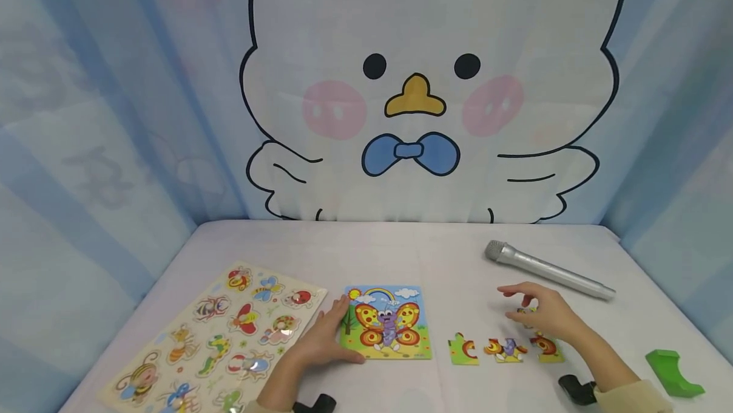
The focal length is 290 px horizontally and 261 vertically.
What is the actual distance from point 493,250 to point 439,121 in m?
0.309

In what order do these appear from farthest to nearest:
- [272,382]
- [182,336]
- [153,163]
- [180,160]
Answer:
[180,160] > [153,163] > [182,336] > [272,382]

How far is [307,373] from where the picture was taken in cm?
44.6

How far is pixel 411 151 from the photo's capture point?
62.7cm

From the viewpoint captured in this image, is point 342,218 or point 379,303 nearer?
point 379,303

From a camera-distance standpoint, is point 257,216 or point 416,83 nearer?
point 416,83

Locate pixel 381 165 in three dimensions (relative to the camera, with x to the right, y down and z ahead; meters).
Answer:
(0.032, -0.097, 0.629)

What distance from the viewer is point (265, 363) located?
0.457 m

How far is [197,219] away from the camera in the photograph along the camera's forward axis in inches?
29.07

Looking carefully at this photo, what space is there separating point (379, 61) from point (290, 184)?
347 mm

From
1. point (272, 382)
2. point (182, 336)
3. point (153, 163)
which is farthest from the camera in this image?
point (153, 163)

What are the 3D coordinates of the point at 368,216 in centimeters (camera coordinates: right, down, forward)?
(0.5, 2.7, 73.2)

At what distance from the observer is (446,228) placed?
28.43 inches

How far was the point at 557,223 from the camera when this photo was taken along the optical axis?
714mm

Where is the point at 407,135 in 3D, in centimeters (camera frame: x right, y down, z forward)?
(8.4, -16.1, 60.2)

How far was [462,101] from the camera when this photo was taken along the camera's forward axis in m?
0.531

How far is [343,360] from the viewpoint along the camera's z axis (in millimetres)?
454

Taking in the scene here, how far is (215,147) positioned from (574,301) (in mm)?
767

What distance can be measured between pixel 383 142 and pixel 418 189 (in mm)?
152

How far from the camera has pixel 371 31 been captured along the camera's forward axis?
0.451 m

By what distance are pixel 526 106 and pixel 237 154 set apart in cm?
56.0

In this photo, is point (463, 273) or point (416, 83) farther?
point (463, 273)

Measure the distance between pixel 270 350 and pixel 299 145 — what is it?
41.4 centimetres
